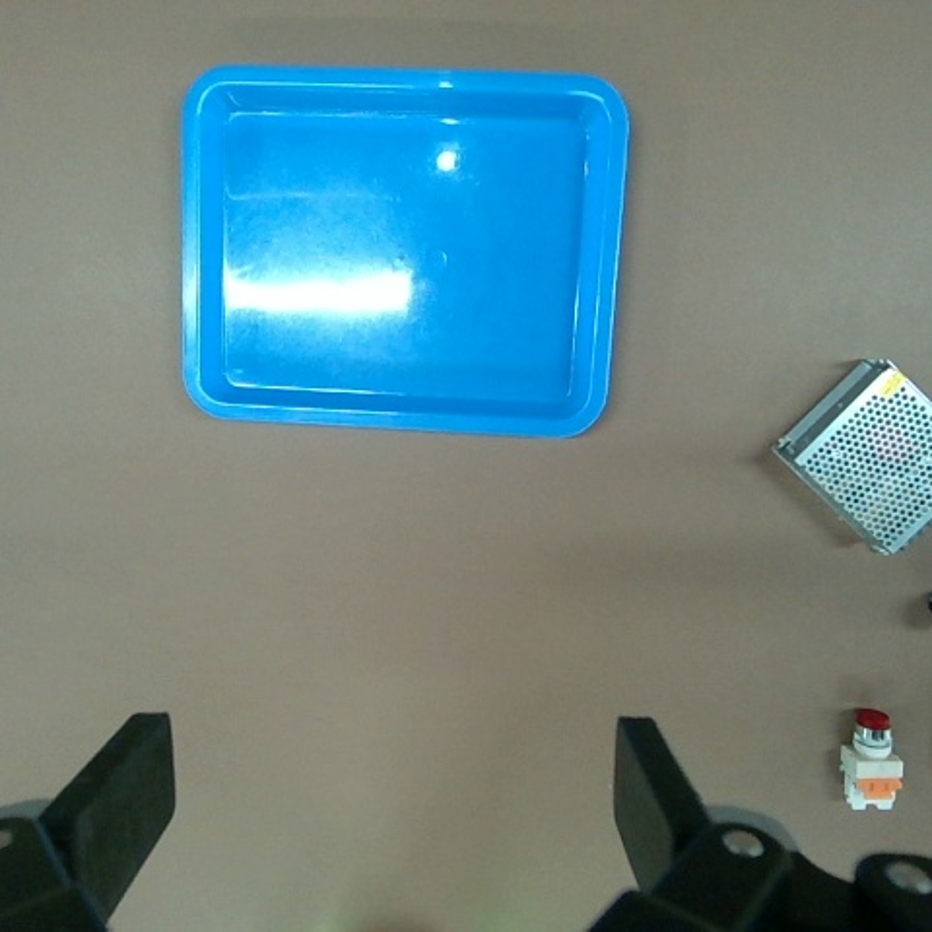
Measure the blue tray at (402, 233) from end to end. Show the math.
True size ≈ 33.1 cm
Opposite edges: (185, 243), (618, 257)
Size in the image = √((618 - 185)² + (257 - 243)²) = 433 px
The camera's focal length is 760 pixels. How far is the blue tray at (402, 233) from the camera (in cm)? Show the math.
Depth = focal length · true size / size in the image = 760 · 33.1 / 433 = 58.1 cm
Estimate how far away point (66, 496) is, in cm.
64.5
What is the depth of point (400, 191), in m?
0.586
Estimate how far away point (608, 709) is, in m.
0.646
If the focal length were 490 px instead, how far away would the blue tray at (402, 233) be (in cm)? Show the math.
Depth = focal length · true size / size in the image = 490 · 33.1 / 433 = 37.5 cm
